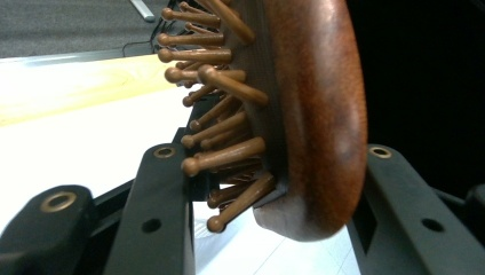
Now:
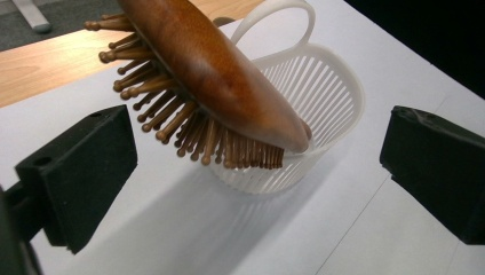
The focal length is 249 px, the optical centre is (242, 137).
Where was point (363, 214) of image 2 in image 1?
[268, 260]
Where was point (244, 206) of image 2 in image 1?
hidden
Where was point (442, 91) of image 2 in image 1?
hidden
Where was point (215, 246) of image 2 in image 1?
out of view
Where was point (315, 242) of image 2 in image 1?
out of view
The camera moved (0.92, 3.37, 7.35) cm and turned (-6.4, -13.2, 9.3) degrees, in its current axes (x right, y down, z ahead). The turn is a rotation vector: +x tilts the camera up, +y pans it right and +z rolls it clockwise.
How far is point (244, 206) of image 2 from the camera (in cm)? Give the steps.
In image 1: hidden, so can't triangulate
Estimated depth: about 23.2 cm
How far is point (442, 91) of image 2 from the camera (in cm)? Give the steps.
In image 1: hidden, so can't triangulate
Estimated depth: about 39.9 cm
